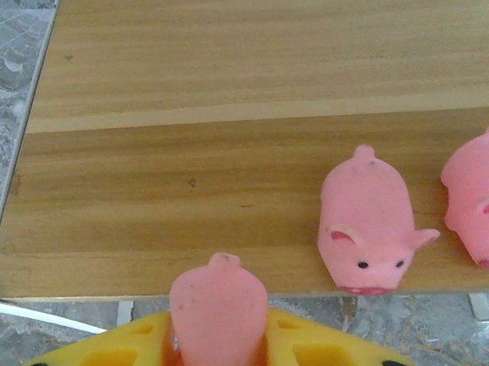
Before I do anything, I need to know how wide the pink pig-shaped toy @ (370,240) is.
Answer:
36 mm
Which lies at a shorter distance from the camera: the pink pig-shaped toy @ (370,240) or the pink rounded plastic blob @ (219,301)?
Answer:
The pink rounded plastic blob, it seems.
